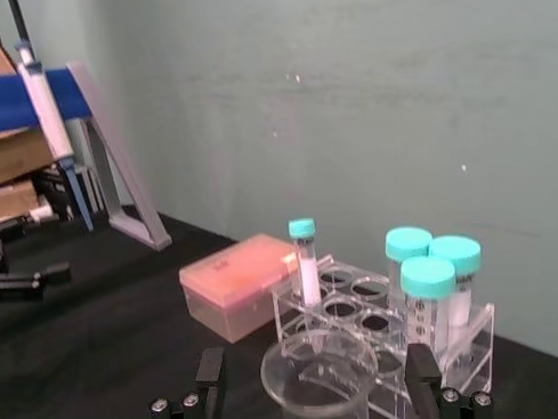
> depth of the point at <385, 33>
67.4 cm.
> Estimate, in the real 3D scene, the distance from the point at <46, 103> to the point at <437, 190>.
56.9 cm.
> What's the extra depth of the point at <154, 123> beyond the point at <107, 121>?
66.4 cm.
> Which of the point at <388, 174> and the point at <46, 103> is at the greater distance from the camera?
The point at <388, 174>.
